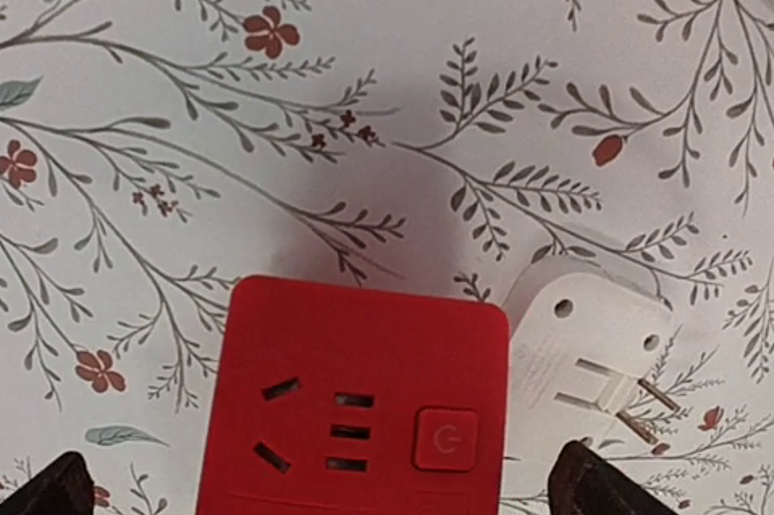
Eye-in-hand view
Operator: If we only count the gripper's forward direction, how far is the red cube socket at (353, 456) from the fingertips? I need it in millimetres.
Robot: Approximately 5 mm.
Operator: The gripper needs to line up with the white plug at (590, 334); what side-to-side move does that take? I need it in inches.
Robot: 3.1 in to the right.
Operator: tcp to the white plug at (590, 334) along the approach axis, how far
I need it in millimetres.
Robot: Approximately 51 mm.
